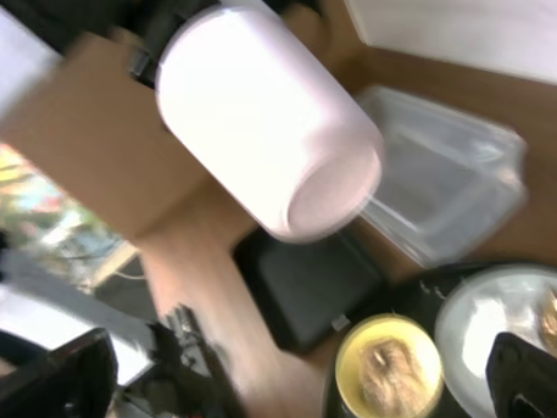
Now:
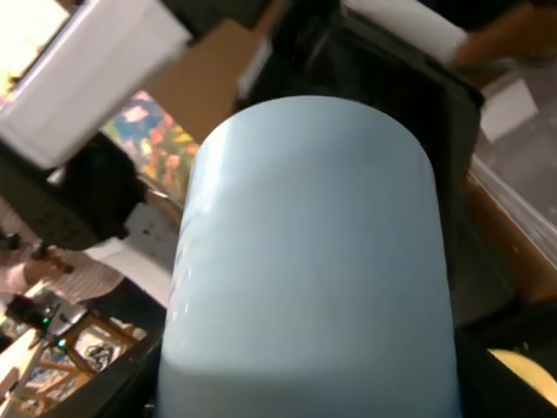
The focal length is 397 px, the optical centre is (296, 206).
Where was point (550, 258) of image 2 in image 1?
[399, 245]
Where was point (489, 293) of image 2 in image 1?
[361, 279]
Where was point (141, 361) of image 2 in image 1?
on the gripper
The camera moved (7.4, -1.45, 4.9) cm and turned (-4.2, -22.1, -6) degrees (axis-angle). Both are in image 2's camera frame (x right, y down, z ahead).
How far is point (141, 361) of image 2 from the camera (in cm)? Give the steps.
In image 1: it moves with the camera, so can't triangulate
Depth ≈ 8.6 cm
